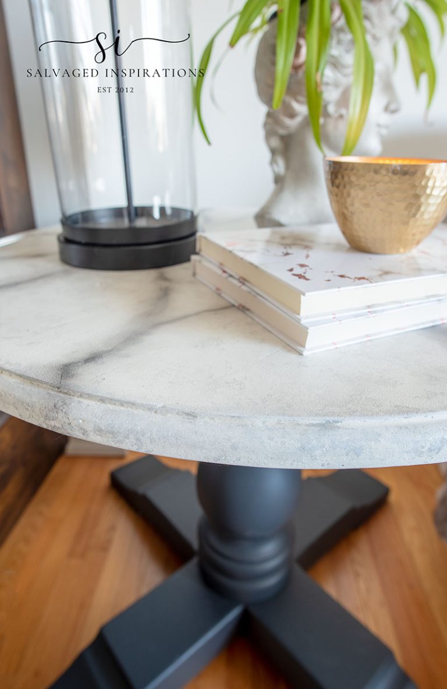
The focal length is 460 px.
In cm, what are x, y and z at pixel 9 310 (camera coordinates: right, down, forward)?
(-19, -3, 42)

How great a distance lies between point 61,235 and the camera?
59 cm

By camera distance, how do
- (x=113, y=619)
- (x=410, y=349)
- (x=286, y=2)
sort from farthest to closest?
1. (x=113, y=619)
2. (x=286, y=2)
3. (x=410, y=349)

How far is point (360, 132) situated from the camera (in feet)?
1.73

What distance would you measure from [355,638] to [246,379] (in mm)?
486

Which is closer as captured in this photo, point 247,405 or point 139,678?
point 247,405

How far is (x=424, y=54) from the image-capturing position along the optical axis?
2.10 feet

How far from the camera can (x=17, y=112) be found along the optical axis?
2.76ft

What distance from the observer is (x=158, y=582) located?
780 millimetres

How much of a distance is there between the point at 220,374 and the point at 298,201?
45 cm

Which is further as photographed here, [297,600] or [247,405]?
[297,600]

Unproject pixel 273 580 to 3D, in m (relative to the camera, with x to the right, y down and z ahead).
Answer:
(0.07, 0.33, 0.64)

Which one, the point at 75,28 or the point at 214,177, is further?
the point at 214,177

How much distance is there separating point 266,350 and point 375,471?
84cm

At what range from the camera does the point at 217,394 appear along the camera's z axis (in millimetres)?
291

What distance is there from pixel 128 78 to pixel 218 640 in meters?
0.75

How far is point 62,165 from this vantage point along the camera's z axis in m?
0.67

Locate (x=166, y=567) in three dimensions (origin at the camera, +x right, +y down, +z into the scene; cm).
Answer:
(-10, 39, 81)

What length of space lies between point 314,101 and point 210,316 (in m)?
0.28

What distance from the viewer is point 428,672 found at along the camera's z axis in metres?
0.65

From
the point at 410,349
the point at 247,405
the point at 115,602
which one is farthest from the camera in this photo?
the point at 115,602

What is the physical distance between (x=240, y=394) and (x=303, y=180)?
0.48 metres

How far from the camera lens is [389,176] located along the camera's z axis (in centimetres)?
42
